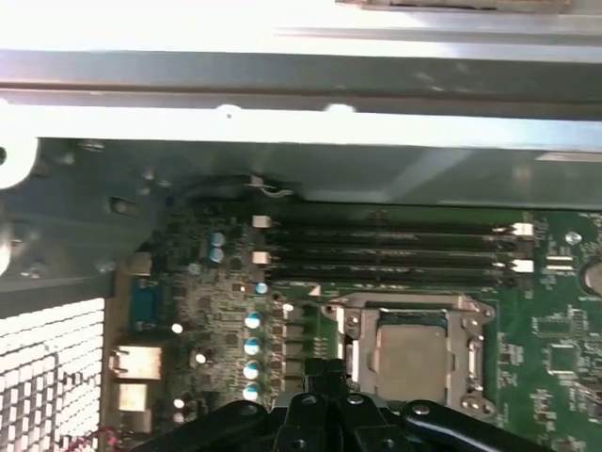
Query: How far is the cpu cover at column 467, row 354 away from the spot at pixel column 501, row 217?
Result: about 8.4 centimeters
Query: How far is the spot at pixel column 147, row 137 away from the spot at pixel column 234, row 435?
Result: about 8.0 centimeters
Query: How far is the spot at pixel column 310, row 256 away from the spot at pixel column 293, row 27?
Result: about 16.2 centimeters
Query: How far is the spot at pixel column 539, row 372 away from the spot at pixel column 586, row 90?
Result: about 20.1 centimeters
Query: The cpu cover at column 467, row 354 or the spot at pixel column 293, row 27, which one's closer?
Result: the cpu cover at column 467, row 354
Query: depth from camera for the spot at pixel column 234, row 435
Result: about 10.1 centimeters
